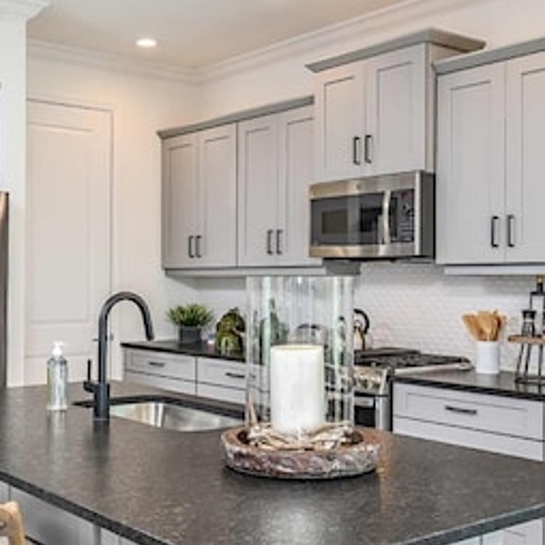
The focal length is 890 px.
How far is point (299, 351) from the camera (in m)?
1.98
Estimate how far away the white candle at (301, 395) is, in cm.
195.5
